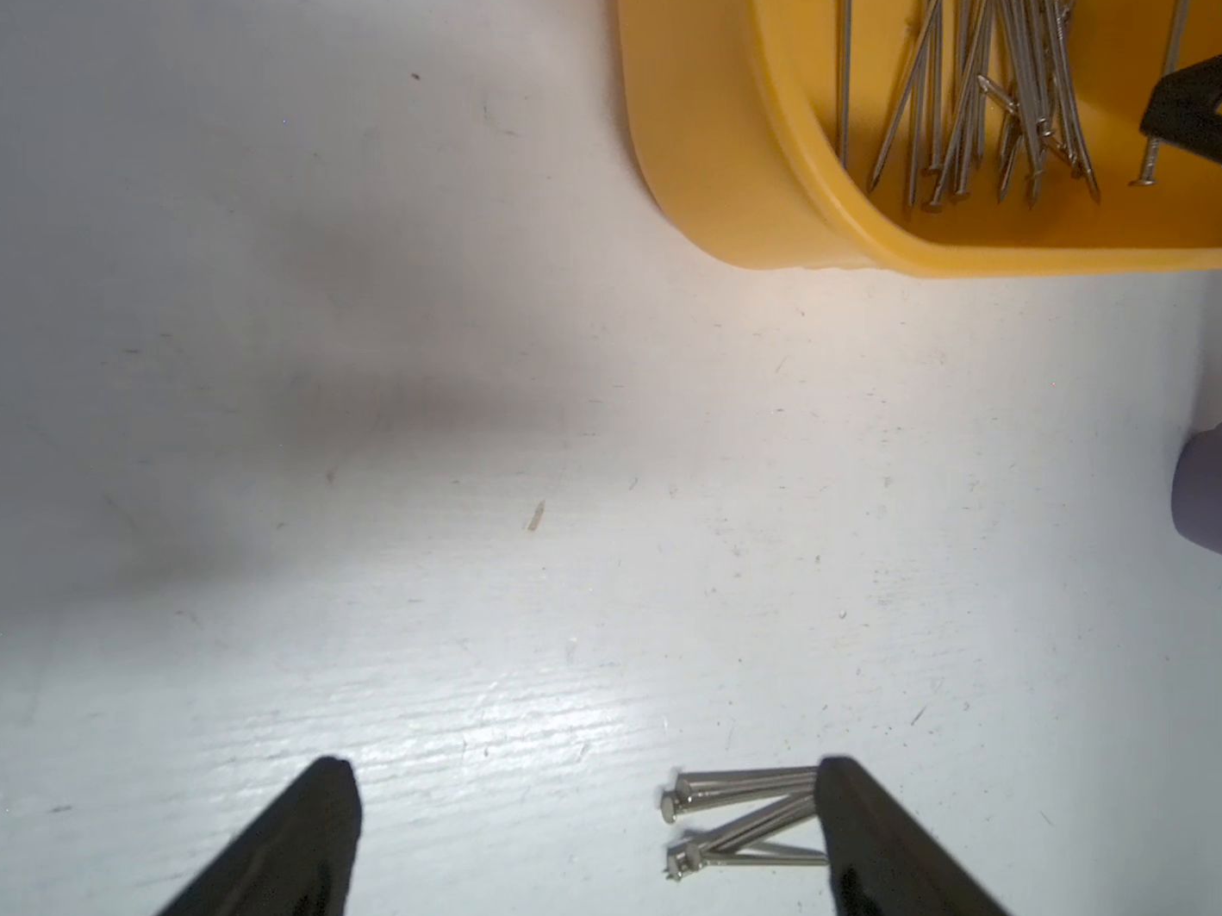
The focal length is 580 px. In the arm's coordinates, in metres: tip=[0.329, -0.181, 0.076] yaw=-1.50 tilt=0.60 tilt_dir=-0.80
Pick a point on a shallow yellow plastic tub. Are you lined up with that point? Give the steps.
Shallow yellow plastic tub: pixel (724, 15)
Where the gripper would land if lowered vertically: (481, 640)
Gap right in the picture ≈ 0.028 m
Gap up in the picture ≈ 0.120 m
Picture right, in the arm's axes = (cos(yaw), sin(yaw)) = (cos(-1.50), sin(-1.50)) = (0.071, -0.997)
Picture up, in the arm's axes = (-sin(yaw), cos(yaw)) = (0.997, 0.071)
Move = gap right × picture right + gap up × picture up = 0.028 × (0.071, -0.997) + 0.120 × (0.997, 0.071) = (0.122, -0.019) m
Goal = tip + move = (0.329, -0.181) + (0.122, -0.019) = (0.451, -0.200) m
Length of the move = √(0.122² + (-0.019)²) = 0.123 m
Lined up (within 0.02 m)? 0.123 ≥ 0.02, so no
